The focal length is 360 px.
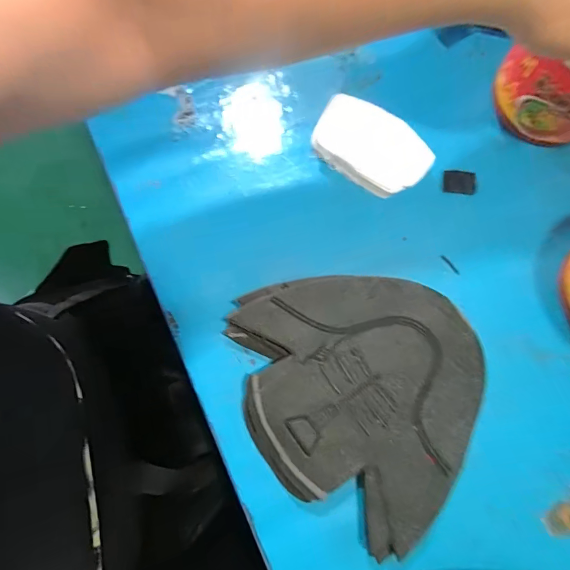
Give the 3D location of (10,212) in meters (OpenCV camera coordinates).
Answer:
(-0.378, -0.100, 0.498)

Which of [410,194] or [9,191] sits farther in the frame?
[9,191]

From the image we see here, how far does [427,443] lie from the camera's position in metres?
0.255

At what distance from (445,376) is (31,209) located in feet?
1.839

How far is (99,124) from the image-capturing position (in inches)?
12.58

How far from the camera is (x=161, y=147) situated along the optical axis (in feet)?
1.061

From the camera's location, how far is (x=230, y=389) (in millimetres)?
287

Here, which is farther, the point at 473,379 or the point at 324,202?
the point at 324,202

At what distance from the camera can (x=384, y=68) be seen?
0.339m

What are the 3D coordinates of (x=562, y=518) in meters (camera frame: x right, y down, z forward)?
(0.207, 0.174, 0.270)

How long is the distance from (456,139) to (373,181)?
94 millimetres

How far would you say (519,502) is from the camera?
0.891 ft

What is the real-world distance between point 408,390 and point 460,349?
0.170 feet

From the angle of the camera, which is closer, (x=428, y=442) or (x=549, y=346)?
(x=428, y=442)

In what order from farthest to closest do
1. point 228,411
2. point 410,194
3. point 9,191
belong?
point 9,191, point 410,194, point 228,411

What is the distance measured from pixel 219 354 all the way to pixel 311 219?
0.143 metres

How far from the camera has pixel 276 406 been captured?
263 millimetres

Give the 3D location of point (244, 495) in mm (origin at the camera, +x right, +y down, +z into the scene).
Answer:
(-30, 157, 271)

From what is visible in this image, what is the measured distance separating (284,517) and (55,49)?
315 millimetres

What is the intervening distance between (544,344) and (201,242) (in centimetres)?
29.8

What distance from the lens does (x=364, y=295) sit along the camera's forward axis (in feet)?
0.906

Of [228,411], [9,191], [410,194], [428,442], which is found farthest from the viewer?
[9,191]

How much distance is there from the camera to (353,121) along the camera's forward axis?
0.304 meters
